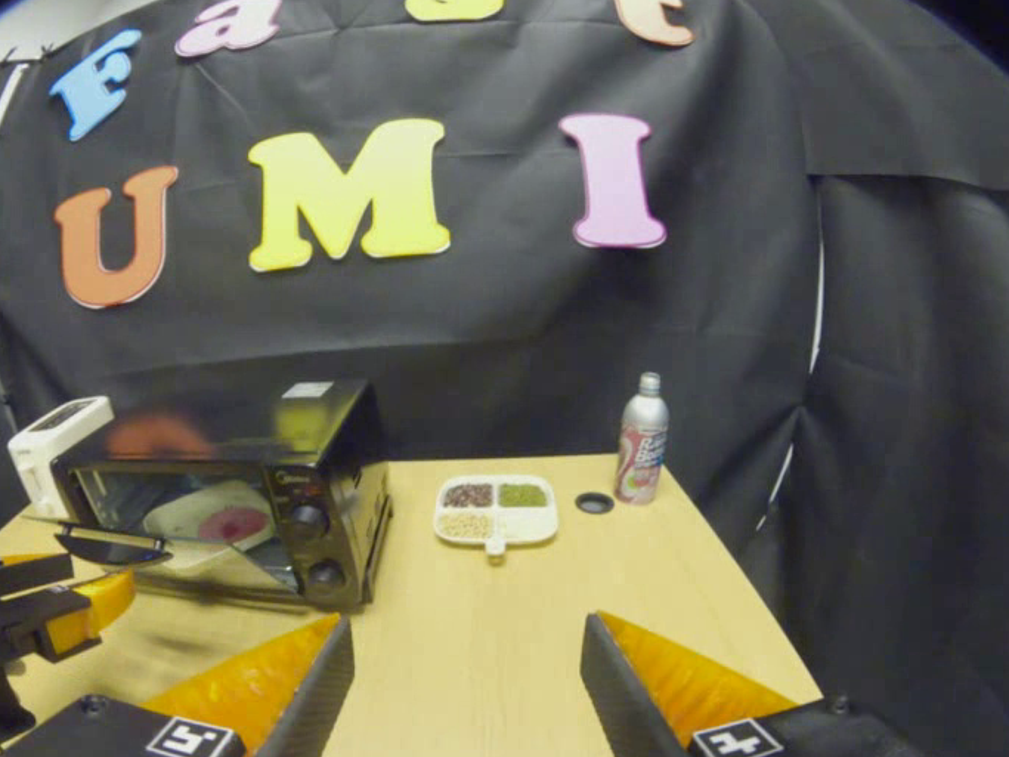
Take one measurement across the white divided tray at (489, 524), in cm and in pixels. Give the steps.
Physical span ~ 16.3 cm
Edges: (433, 516), (557, 516)
Apparent span = 557 - 433 = 124 px
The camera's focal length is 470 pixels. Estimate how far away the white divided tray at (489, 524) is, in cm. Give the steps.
Depth = focal length * physical span / apparent span = 470 * 16.3 / 124 = 61.8 cm
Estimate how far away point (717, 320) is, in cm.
73.1
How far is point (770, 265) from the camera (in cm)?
67.7
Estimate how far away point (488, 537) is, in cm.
55.6
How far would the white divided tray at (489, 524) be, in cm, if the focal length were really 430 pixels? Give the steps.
Depth = focal length * physical span / apparent span = 430 * 16.3 / 124 = 56.5 cm
